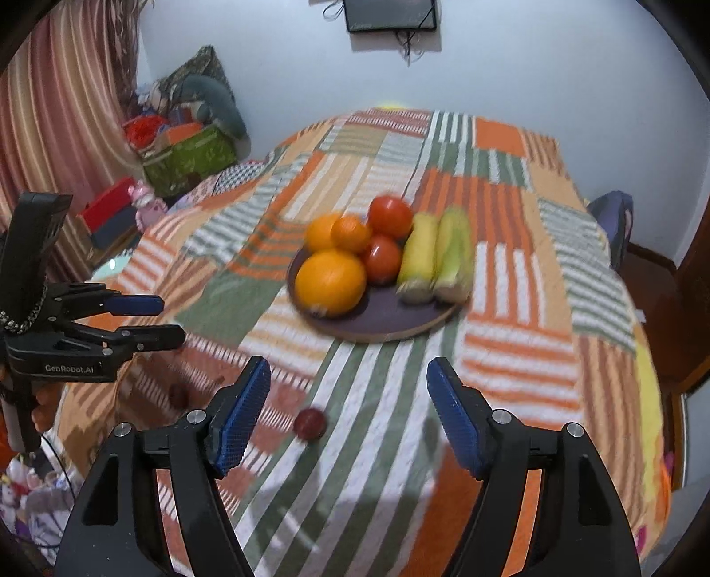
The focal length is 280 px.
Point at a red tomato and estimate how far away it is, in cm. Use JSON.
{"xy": [388, 215], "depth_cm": 25.9}
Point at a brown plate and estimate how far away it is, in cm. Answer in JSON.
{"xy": [380, 319], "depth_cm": 24.1}
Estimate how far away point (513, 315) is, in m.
0.222
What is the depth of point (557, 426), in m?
0.141
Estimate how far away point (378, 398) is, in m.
0.189
